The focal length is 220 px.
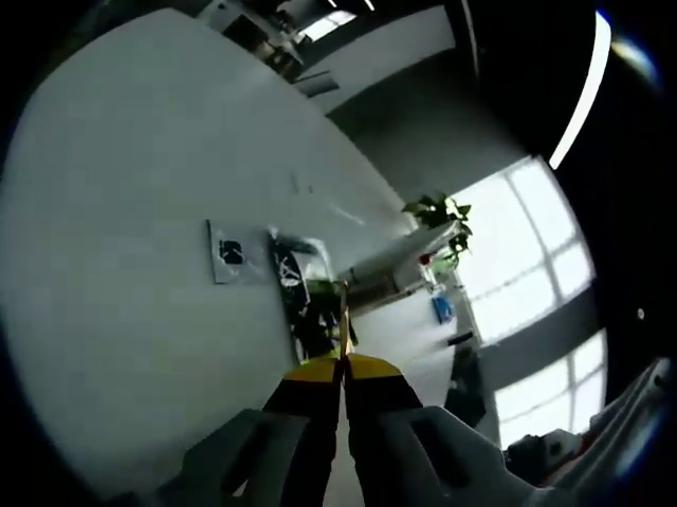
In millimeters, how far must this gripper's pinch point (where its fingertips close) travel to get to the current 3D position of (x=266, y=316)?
95

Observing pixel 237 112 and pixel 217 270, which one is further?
pixel 237 112

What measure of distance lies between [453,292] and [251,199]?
5.644ft

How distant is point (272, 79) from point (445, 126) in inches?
106.02

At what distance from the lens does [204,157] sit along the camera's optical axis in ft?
0.644

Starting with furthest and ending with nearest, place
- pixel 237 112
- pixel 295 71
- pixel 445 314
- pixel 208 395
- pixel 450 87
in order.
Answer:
pixel 450 87 > pixel 295 71 > pixel 445 314 > pixel 237 112 > pixel 208 395

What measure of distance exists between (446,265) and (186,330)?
129.7 centimetres

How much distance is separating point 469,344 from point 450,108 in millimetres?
3032

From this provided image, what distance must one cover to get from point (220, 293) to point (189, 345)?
53mm

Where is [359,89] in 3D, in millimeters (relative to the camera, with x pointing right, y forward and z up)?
(207, 2255, 2054)

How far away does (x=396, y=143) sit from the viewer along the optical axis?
2.664 meters

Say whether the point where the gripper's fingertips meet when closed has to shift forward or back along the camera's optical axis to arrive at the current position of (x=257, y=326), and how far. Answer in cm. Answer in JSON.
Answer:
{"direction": "forward", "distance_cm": 5.3}

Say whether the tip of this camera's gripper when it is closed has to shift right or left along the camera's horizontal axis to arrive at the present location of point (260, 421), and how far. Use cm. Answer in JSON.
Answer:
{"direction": "left", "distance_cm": 2.2}

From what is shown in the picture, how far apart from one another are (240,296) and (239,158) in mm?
180

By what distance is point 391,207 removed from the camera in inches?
44.30

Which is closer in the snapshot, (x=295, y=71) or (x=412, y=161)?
(x=295, y=71)

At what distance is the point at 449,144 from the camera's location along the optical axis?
92.89 inches

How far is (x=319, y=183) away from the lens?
17.35 inches

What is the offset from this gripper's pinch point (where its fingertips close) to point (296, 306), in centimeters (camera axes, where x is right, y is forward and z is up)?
(-4.5, 9.9, -0.4)

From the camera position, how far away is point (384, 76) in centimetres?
212.4

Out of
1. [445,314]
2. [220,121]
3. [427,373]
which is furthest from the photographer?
[445,314]

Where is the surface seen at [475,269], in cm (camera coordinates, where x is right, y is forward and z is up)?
(150.4, 222.4, -18.5)

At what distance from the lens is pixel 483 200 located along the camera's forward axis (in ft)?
7.284

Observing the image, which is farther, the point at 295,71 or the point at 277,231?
the point at 295,71

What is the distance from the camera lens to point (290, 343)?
198 mm

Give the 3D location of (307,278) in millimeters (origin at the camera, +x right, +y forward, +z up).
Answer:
(-41, 260, -29)

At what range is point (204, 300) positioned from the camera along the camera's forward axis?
5.72 inches
